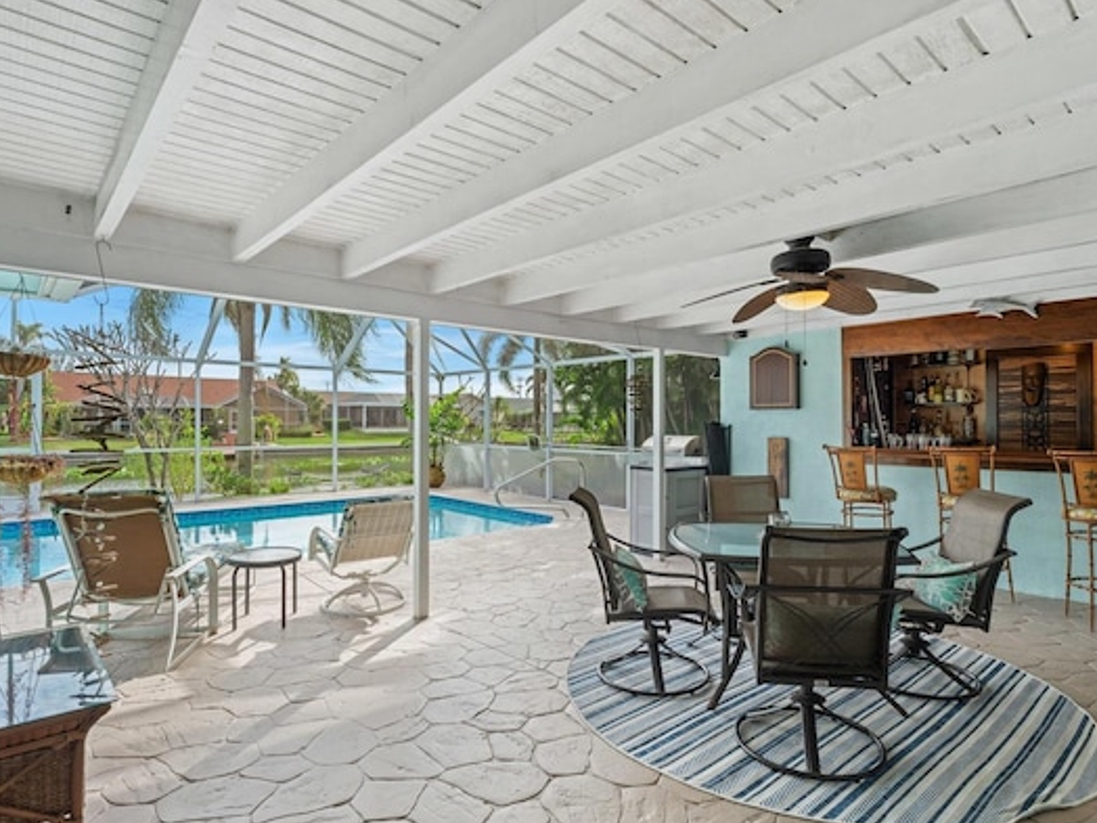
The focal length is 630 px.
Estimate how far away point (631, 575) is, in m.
3.377
